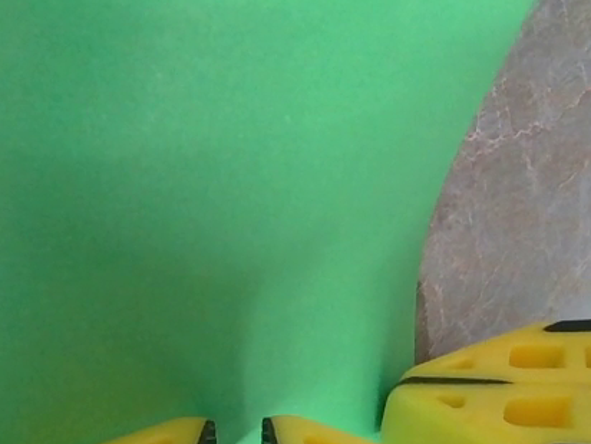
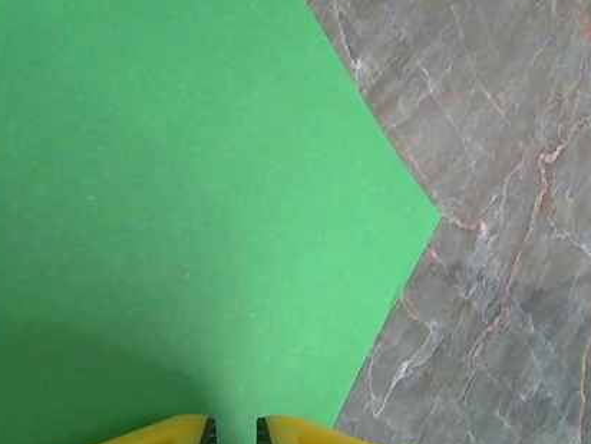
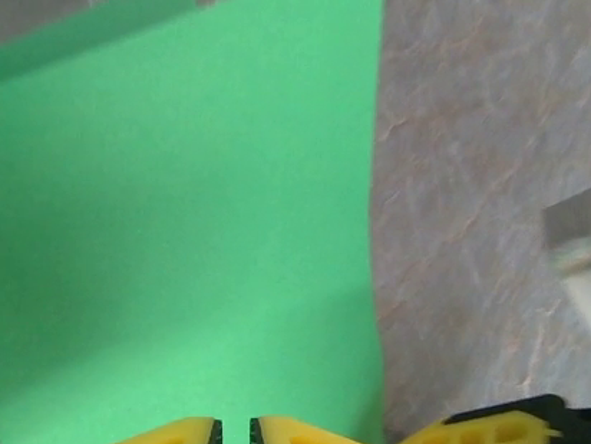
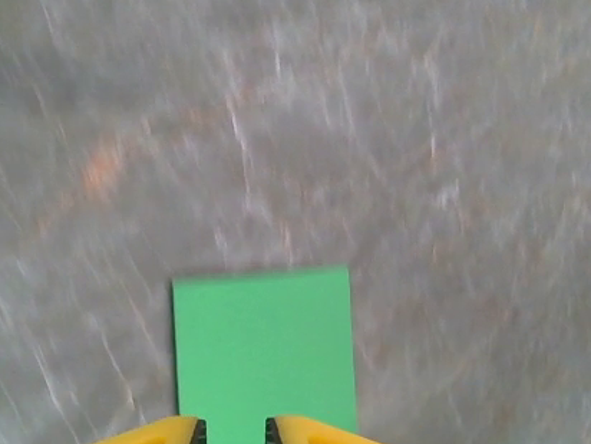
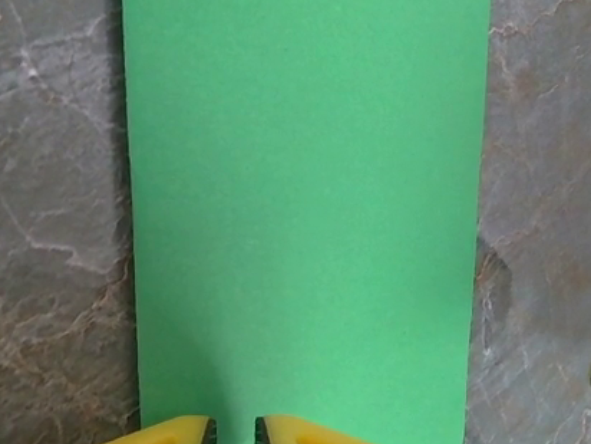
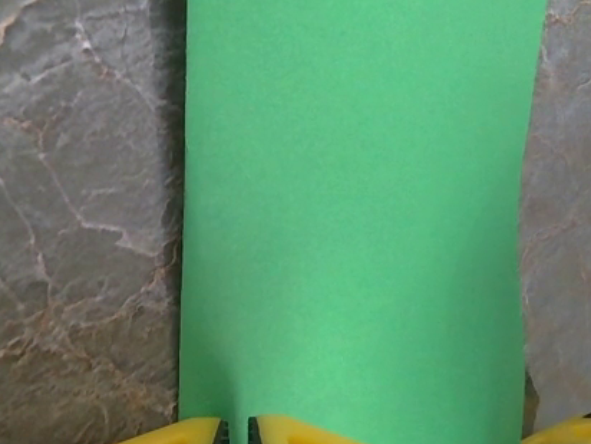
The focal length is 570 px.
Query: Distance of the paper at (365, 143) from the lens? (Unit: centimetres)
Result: 10.5cm
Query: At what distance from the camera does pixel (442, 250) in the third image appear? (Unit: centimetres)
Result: 22.5cm
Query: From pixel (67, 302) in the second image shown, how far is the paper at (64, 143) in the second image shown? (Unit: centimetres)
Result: 2.2cm
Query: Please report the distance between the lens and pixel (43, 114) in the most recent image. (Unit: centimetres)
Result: 6.7cm
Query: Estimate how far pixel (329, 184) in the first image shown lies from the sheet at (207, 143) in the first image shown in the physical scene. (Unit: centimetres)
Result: 2.5cm
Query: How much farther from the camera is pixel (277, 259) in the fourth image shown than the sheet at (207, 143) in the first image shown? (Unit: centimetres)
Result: 15.0cm
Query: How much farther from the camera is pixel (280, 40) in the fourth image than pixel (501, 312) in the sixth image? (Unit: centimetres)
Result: 9.5cm
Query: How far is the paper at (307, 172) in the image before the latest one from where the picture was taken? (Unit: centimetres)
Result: 10.7cm
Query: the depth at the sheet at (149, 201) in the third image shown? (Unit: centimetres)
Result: 12.6cm
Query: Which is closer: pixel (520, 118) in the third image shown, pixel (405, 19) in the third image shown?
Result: Pixel (405, 19) in the third image shown
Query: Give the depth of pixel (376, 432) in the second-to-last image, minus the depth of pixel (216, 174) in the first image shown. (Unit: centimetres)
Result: 4.9cm
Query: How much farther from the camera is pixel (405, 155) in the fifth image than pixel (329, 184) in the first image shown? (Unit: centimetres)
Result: 2.8cm
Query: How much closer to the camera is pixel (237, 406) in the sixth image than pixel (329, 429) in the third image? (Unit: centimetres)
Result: 8.0cm
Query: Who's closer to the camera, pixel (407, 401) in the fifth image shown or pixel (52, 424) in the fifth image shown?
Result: Pixel (52, 424) in the fifth image shown
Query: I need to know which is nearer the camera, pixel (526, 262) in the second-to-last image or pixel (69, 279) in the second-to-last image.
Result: Pixel (69, 279) in the second-to-last image
